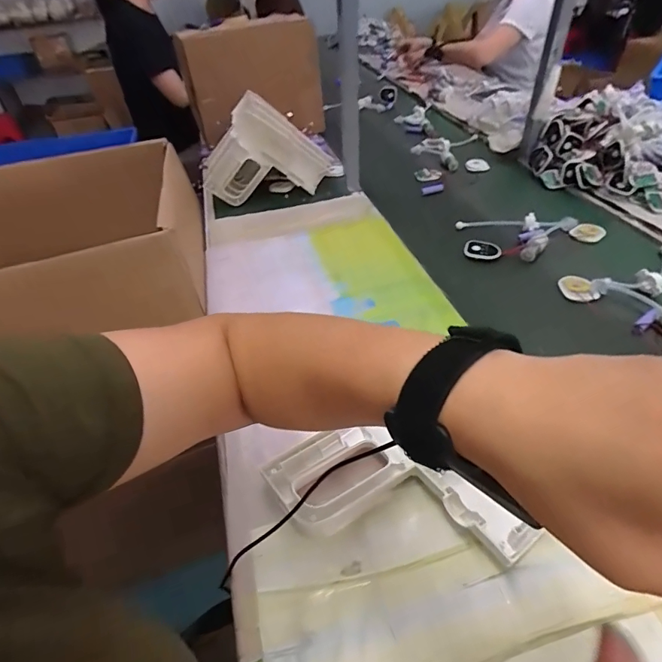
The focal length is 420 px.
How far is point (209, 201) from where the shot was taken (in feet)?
2.91

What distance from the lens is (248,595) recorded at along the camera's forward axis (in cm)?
35.7

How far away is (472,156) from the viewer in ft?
3.38

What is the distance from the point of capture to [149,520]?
0.92 metres

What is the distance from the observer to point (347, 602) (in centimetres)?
34.8

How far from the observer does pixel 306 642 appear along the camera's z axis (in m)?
0.33

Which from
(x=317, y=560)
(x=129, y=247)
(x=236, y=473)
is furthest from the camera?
(x=129, y=247)

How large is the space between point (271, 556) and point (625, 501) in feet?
1.09

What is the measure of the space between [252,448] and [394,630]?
0.21m

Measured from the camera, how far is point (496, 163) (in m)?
1.00

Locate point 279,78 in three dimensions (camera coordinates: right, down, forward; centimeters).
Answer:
(-13.8, -67.6, 112.8)

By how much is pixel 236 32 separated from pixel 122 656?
1151mm

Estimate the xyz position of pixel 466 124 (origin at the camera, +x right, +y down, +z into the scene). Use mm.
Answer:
(377, -577, 1177)

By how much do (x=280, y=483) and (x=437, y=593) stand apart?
0.544 ft

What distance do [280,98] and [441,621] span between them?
50.22 inches

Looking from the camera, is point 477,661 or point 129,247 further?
point 129,247

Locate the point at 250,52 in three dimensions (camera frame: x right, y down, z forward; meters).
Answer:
(-0.197, -0.686, 1.037)

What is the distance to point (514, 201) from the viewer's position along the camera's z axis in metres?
0.92

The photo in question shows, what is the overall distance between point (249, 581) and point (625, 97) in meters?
1.14

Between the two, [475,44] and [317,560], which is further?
[475,44]

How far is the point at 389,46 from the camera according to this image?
6.159 feet

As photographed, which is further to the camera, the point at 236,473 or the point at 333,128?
the point at 333,128

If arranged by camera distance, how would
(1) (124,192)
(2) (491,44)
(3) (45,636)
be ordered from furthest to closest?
(2) (491,44) → (1) (124,192) → (3) (45,636)
